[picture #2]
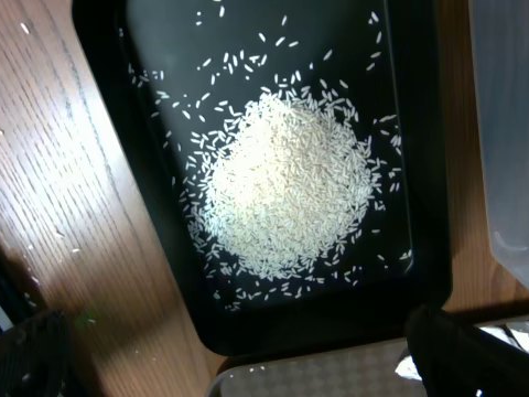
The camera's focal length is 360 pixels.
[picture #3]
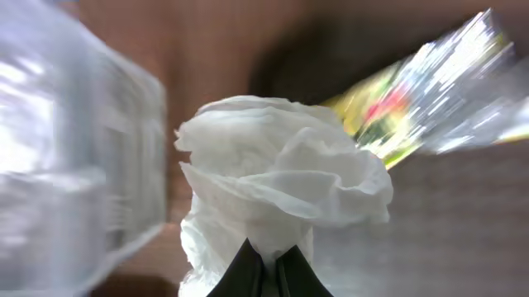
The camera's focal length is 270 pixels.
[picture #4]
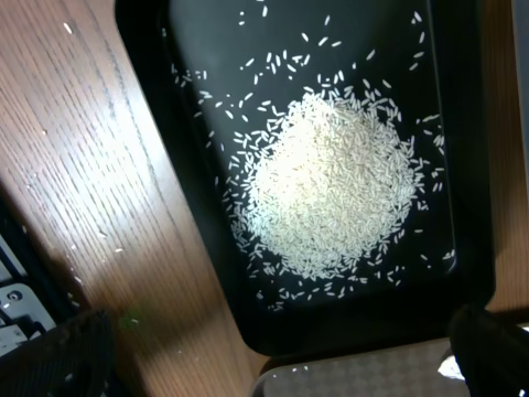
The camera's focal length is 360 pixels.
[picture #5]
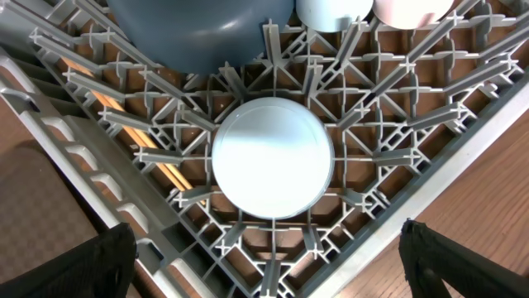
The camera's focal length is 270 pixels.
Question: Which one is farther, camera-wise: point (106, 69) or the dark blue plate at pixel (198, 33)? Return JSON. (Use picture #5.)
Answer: {"result": "point (106, 69)"}

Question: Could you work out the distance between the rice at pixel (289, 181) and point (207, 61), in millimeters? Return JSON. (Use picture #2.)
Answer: {"result_mm": 99}

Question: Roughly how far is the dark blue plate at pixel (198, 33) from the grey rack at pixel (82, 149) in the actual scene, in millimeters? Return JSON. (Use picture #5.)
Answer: {"result_mm": 164}

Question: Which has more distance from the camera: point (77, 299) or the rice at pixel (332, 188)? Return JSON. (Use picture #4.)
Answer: {"result": "point (77, 299)"}

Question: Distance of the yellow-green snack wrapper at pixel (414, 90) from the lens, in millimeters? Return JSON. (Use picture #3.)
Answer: {"result_mm": 159}

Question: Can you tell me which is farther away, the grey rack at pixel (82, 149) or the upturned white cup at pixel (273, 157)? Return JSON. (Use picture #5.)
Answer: {"result": "grey rack"}

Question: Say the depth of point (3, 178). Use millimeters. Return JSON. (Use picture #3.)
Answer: {"result_mm": 187}

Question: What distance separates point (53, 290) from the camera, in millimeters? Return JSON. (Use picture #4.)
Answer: {"result_mm": 303}

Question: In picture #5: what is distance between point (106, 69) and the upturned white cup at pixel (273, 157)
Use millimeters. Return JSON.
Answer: {"result_mm": 252}

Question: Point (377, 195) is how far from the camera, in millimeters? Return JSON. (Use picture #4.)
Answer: {"result_mm": 262}

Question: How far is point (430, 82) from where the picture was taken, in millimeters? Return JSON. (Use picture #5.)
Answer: {"result_mm": 298}

